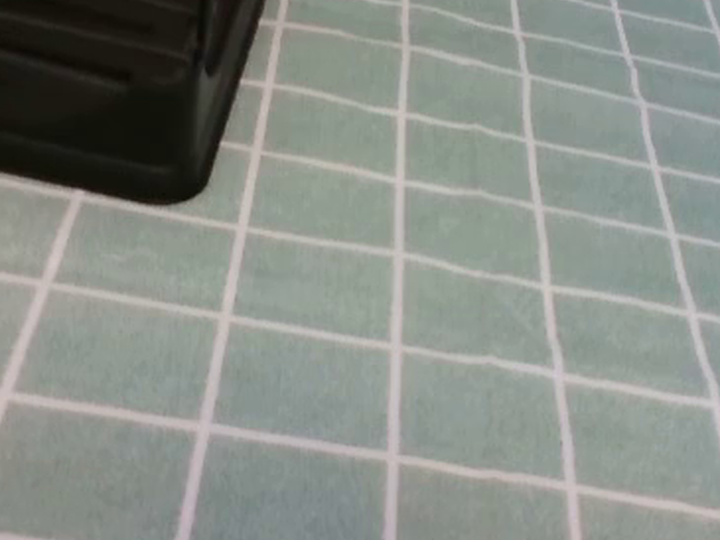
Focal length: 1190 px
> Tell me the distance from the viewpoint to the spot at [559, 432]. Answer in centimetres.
It's 28.9 cm away.
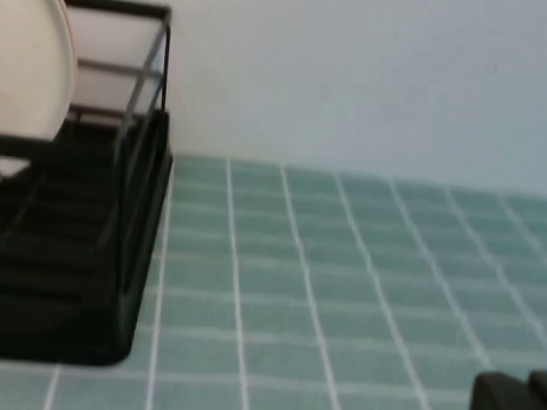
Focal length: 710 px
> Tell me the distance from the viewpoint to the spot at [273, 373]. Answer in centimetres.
It's 33.9 cm away.
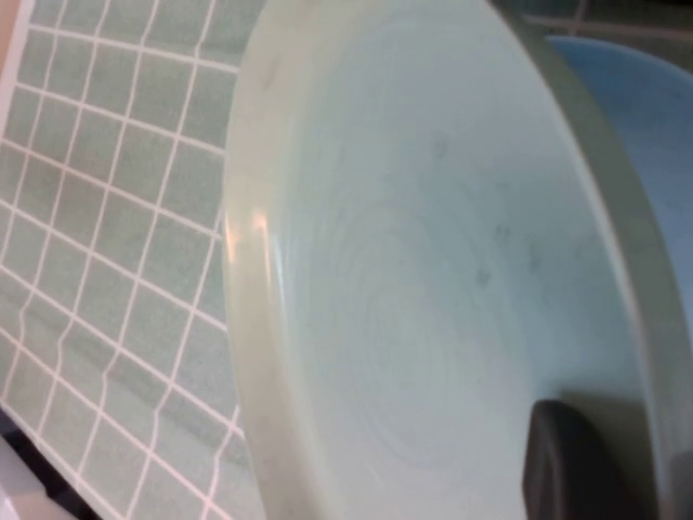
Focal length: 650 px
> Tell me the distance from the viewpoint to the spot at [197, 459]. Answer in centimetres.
It's 31.6 cm away.
